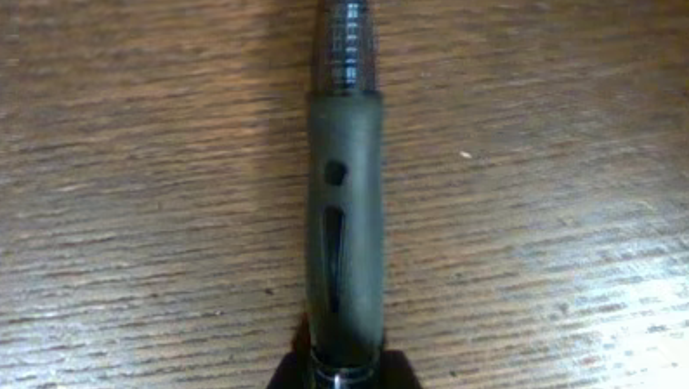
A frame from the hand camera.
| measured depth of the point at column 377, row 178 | 81 millimetres |
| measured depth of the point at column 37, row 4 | 77 millimetres |
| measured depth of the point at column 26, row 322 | 93 millimetres |
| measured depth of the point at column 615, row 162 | 87 millimetres |
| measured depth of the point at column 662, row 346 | 99 millimetres |
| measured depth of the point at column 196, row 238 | 89 millimetres |
